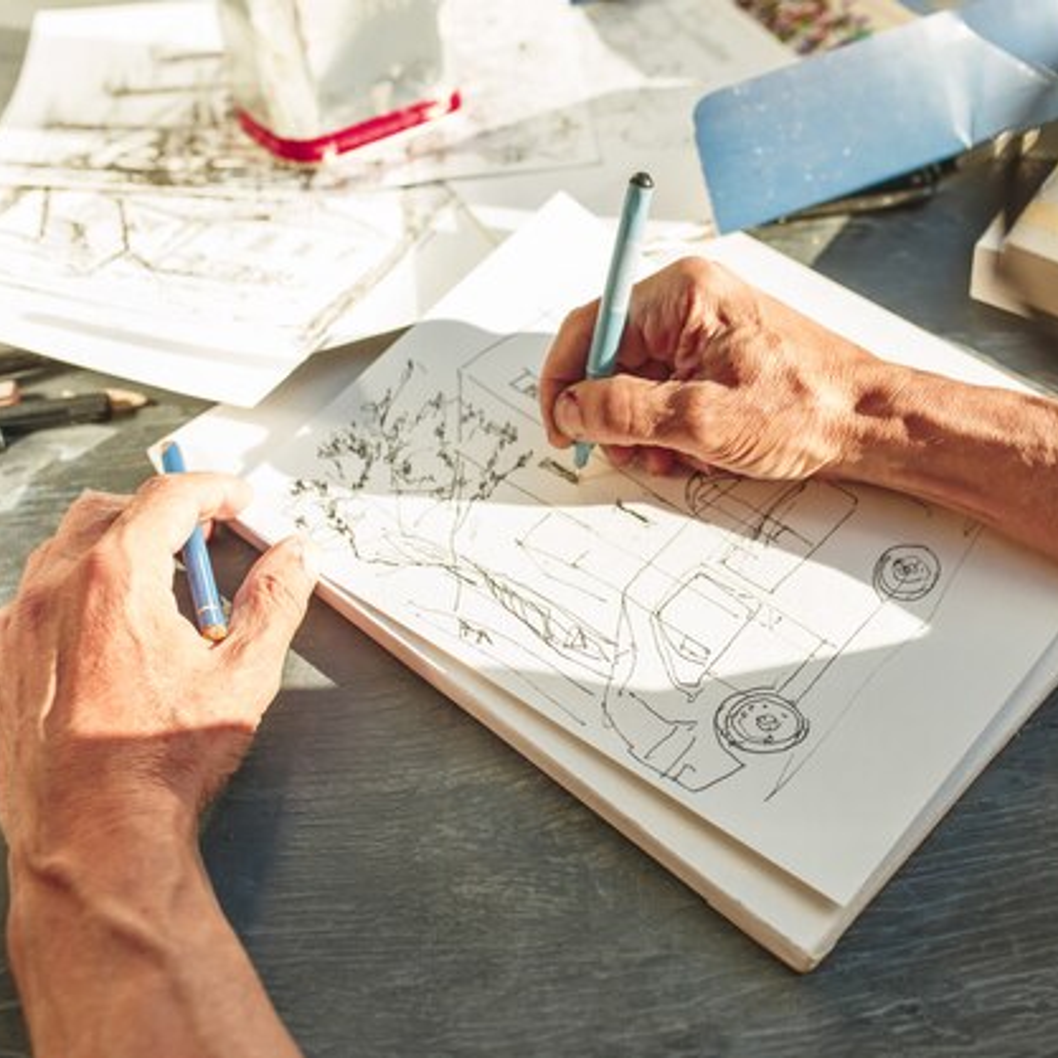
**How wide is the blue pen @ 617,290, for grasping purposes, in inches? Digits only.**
0.4

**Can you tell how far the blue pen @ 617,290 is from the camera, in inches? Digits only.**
32.7

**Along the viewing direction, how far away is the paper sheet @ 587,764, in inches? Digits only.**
30.4

